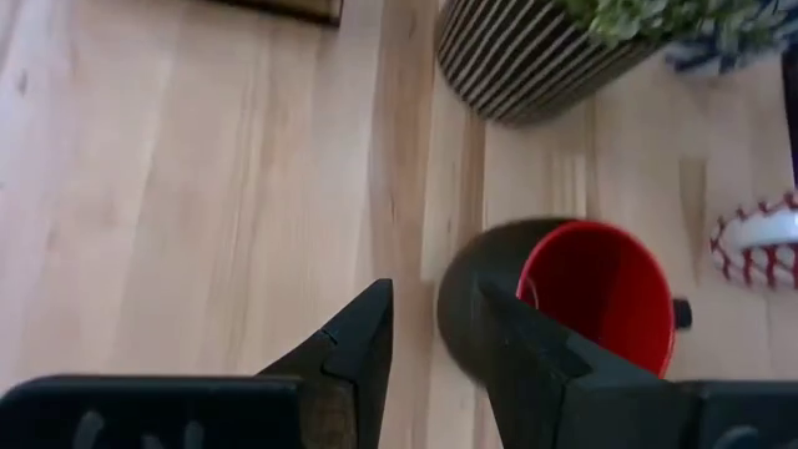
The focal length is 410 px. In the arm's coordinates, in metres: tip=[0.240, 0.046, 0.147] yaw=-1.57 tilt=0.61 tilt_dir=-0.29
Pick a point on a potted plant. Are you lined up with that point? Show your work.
Potted plant: at (530, 51)
Spot straight below the gripper: (368, 313)
Offset right in the image ~ 0.080 m
Offset up in the image ~ 0.145 m
Image right, in the arm's axes = (cos(yaw), sin(yaw)) = (cos(-1.57), sin(-1.57)) = (0.001, -1.000)
Image up, in the arm's axes = (-sin(yaw), cos(yaw)) = (1.000, 0.001)
Move = offset right * image right + offset up * image up = 0.080 * (0.001, -1.000) + 0.145 * (1.000, 0.001) = (0.145, -0.080) m
New position = tip + move = (0.240, 0.046) + (0.145, -0.080) = (0.385, -0.034) m
Length of the move = sqrt(0.145**2 + (-0.080)**2) = 0.166 m
Lined up (within 0.02 m)? 0.166 >= 0.02, so no
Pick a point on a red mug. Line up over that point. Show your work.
Red mug: at (594, 282)
Spot straight below the gripper: (368, 313)
Offset right in the image ~ 0.123 m
Offset up in the image ~ 0.016 m
Image right, in the arm's axes = (cos(yaw), sin(yaw)) = (cos(-1.57), sin(-1.57)) = (0.001, -1.000)
Image up, in the arm's axes = (-sin(yaw), cos(yaw)) = (1.000, 0.001)
Move = offset right * image right + offset up * image up = 0.123 * (0.001, -1.000) + 0.016 * (1.000, 0.001) = (0.016, -0.123) m
New position = tip + move = (0.240, 0.046) + (0.016, -0.123) = (0.256, -0.077) m
Length of the move = sqrt(0.016**2 + (-0.123)**2) = 0.124 m
Lined up to begin with (within 0.02 m)? 0.124 >= 0.02, so no
